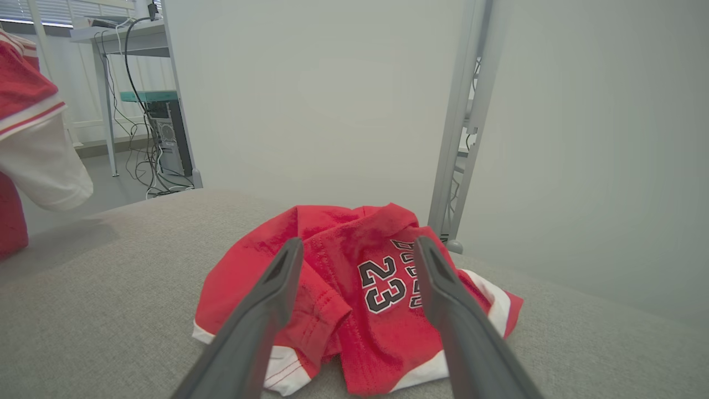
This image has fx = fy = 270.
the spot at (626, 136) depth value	0.417 meters.
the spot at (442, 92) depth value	0.540 meters.
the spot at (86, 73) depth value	1.788 meters.
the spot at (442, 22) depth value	0.498 meters.
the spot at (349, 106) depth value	0.651 meters.
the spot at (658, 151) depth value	0.399 meters.
